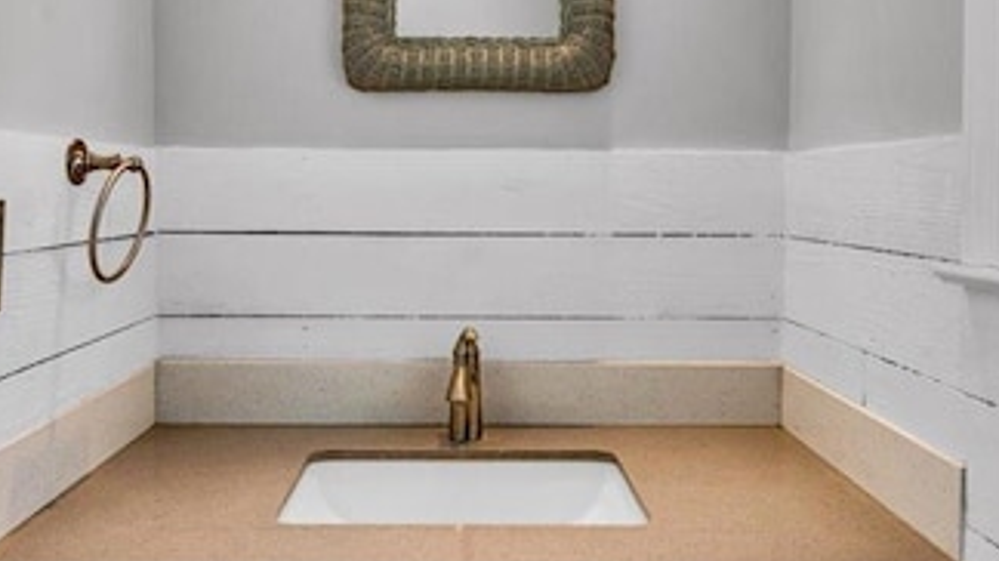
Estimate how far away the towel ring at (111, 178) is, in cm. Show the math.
Edge pixels: (80, 138), (116, 283)
True size: about 19.1 cm
Size in pixels = sqrt((116 - 80)^2 + (283 - 138)^2) = 149 px
Focal length: about 950 px
Distance from the camera = focal length * true size / size in pixels = 950 * 19.1 / 149 = 121.8 cm
